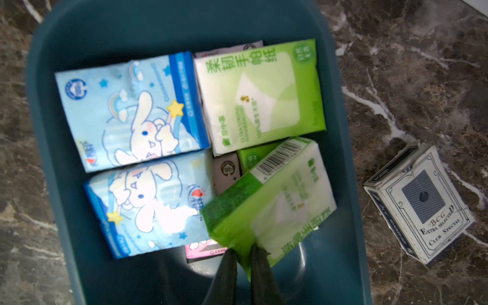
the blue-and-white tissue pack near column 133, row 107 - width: 7 cm
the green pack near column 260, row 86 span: 7 cm
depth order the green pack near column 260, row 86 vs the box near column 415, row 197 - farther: the box
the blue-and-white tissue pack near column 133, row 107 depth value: 9 cm
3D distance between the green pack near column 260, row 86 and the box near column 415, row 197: 18 cm
